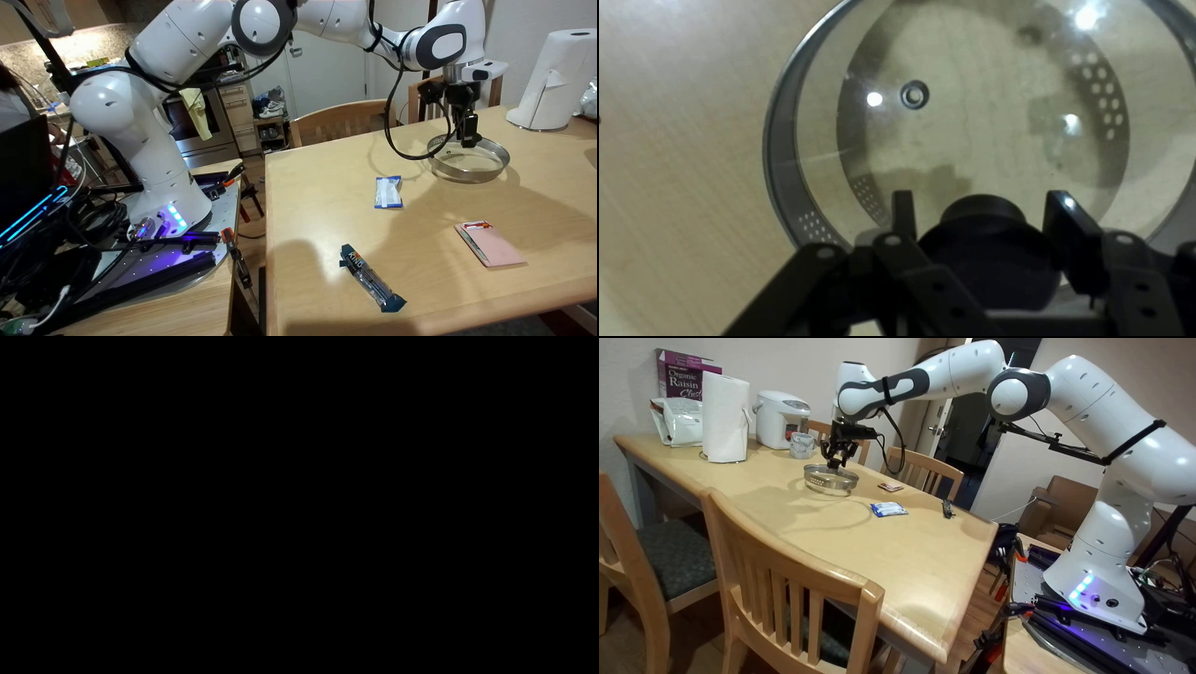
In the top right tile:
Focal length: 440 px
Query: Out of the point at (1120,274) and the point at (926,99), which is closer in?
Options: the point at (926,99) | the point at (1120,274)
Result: the point at (1120,274)
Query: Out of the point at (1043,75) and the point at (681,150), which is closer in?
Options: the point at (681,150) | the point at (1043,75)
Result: the point at (1043,75)
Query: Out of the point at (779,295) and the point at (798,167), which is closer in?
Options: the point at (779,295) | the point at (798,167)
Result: the point at (779,295)
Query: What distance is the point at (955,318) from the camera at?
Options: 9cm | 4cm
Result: 9cm
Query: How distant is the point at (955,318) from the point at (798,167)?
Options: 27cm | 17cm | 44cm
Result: 17cm
